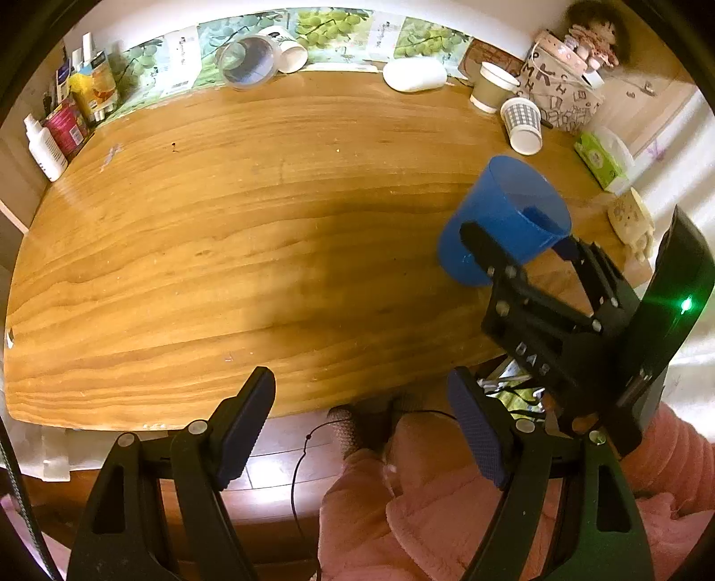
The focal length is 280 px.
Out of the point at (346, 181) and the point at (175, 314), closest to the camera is the point at (175, 314).
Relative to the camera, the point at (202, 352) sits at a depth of 0.17 meters.
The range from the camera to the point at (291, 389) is 0.17 meters.
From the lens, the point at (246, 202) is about 0.21 meters away.
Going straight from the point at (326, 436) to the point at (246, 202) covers 0.80 meters.
